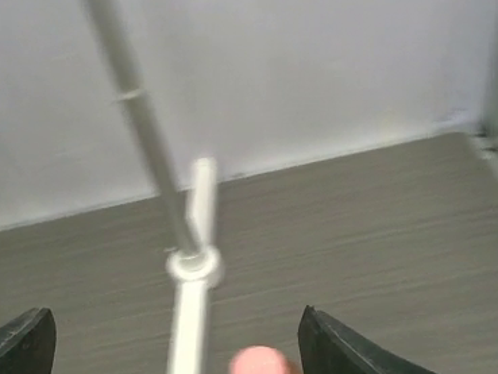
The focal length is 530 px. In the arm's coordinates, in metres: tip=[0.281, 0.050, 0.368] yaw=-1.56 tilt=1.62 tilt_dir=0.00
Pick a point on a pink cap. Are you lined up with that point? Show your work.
Pink cap: pixel (261, 366)
Going straight down, the gripper lands: below the picture
Offset right in the picture ≈ 0.008 m
Offset up in the picture ≈ 0.071 m
Picture right, in the arm's axes = (cos(yaw), sin(yaw)) = (cos(-1.56), sin(-1.56)) = (0.011, -1.000)
Picture up, in the arm's axes = (-sin(yaw), cos(yaw)) = (1.000, 0.011)
Move = offset right · picture right + offset up · picture up = 0.008 · (0.011, -1.000) + 0.071 · (1.000, 0.011) = (0.071, -0.007) m
New position = tip + move = (0.281, 0.050) + (0.071, -0.007) = (0.352, 0.043) m
Distance to move = √(0.071² + (-0.007)²) = 0.071 m
Lined up (within 0.02 m)? 0.071 ≥ 0.02, so no
